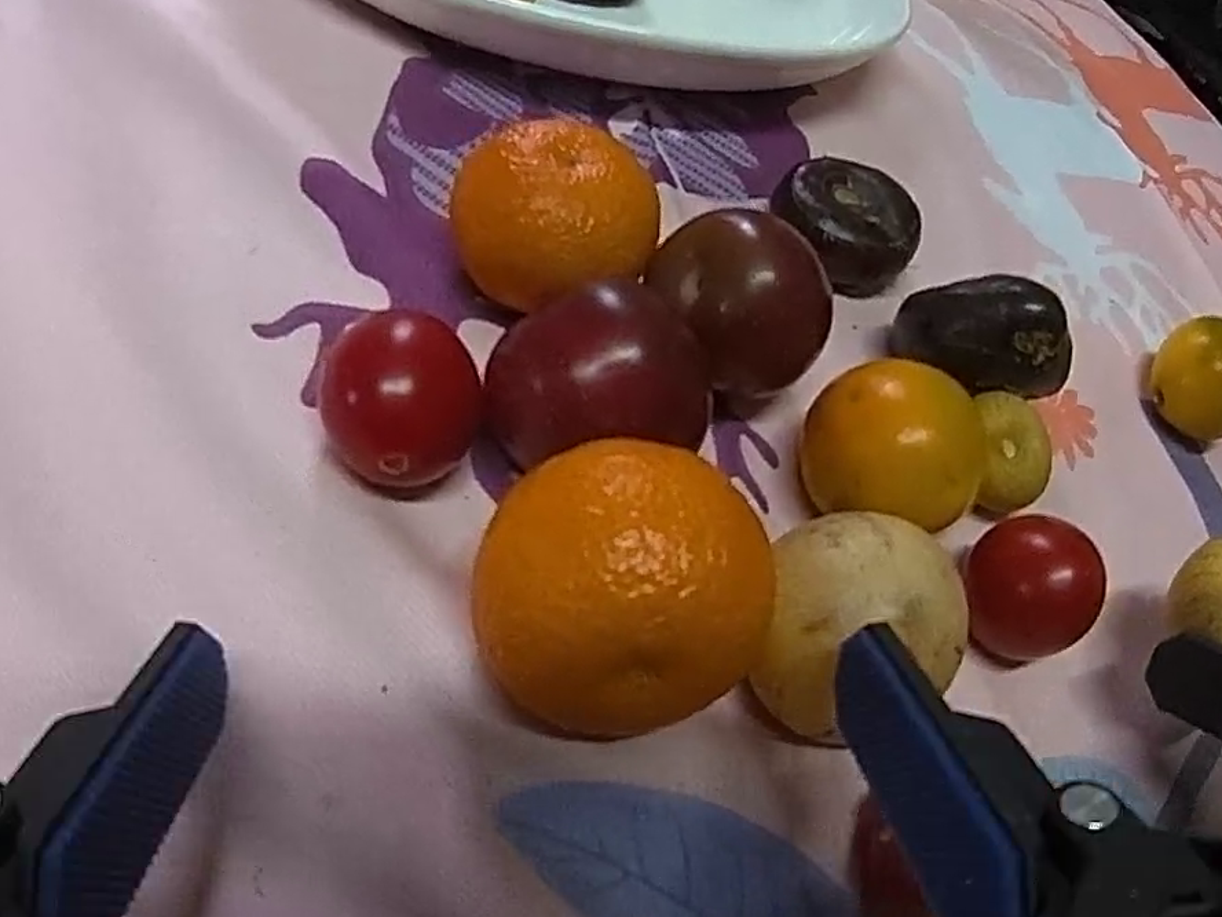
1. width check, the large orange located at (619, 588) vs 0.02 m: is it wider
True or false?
true
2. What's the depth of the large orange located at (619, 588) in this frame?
0.11 m
